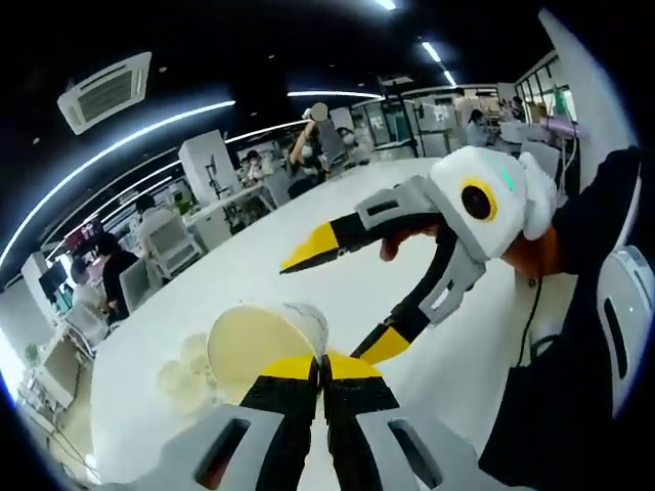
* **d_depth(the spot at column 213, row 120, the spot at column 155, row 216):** 176.4 cm
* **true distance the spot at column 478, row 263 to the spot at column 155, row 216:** 259.8 cm
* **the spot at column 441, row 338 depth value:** 28.5 cm
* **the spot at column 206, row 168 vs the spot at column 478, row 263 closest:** the spot at column 478, row 263
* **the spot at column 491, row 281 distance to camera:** 32.8 cm
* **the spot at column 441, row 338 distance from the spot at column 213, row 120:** 517.8 cm
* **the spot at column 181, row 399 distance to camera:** 22.0 cm
